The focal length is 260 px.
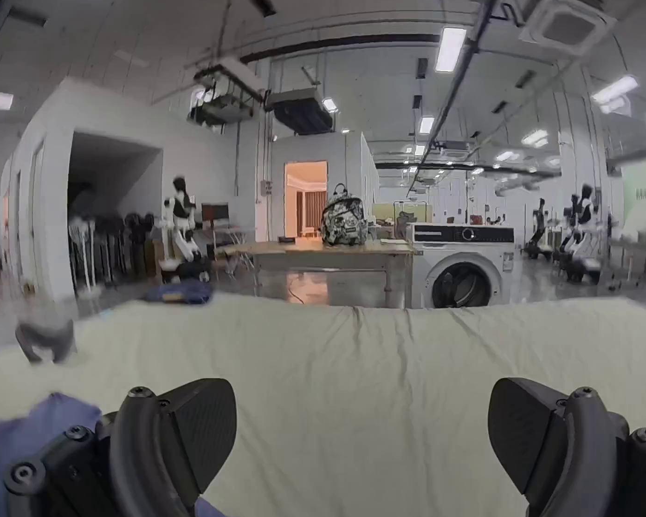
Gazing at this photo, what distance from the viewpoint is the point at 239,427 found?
0.324m

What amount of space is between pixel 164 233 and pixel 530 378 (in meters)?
5.399

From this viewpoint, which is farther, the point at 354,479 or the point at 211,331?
the point at 211,331

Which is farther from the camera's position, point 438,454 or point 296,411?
point 296,411

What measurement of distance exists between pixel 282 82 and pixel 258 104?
1.100m

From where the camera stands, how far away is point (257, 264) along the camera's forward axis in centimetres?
152.9

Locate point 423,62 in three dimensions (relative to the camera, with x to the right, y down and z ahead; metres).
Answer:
(2.533, -5.320, 5.480)

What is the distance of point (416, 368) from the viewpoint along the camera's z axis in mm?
474

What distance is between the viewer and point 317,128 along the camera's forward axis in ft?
19.550

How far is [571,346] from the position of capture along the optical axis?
1.382 ft

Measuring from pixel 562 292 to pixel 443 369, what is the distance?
3800 millimetres

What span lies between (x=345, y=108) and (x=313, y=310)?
857.7 centimetres

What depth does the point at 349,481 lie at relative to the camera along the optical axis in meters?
0.237

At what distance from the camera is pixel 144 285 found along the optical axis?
3428mm

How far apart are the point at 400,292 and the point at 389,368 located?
96.5cm

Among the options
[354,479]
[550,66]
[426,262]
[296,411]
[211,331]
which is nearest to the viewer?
[354,479]

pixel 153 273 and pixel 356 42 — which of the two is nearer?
pixel 356 42

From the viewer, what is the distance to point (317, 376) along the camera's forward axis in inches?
18.45

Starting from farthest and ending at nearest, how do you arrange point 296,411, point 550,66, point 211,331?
1. point 550,66
2. point 211,331
3. point 296,411

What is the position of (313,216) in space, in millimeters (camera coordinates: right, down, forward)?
(-272, -1105, 6891)

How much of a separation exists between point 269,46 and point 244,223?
4.157 meters

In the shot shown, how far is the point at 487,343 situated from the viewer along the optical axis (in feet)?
1.736

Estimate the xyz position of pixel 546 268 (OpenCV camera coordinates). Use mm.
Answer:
(4546, 225, 4090)
